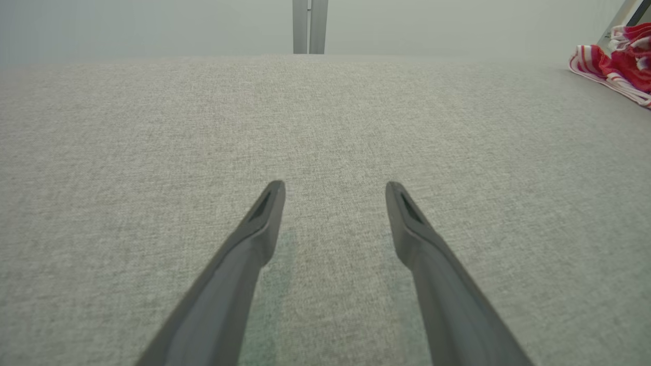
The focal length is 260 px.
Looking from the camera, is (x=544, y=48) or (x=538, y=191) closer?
(x=538, y=191)

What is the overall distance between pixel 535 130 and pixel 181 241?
0.27 m

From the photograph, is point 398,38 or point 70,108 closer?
point 70,108

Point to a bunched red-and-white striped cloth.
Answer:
[618,70]

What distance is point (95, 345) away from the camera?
87 mm

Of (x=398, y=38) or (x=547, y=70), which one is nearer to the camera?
(x=547, y=70)

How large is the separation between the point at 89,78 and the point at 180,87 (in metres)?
0.10

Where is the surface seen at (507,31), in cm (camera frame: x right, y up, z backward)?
(51.6, 43.0, -68.0)

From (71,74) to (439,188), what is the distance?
33.6 centimetres

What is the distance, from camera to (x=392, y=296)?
0.352ft

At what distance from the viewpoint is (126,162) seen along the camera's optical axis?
14.5cm

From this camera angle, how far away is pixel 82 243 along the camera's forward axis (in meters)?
0.11

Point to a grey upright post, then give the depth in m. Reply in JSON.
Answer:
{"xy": [310, 23], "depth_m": 0.567}

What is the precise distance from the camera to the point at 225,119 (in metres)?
0.18

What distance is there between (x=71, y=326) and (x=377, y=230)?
0.13 meters

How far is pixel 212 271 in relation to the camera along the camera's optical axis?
66 millimetres

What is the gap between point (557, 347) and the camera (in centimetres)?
9.9

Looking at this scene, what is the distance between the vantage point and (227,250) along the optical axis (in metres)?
0.07

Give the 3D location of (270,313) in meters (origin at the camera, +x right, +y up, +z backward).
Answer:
(-0.021, -0.051, -0.099)
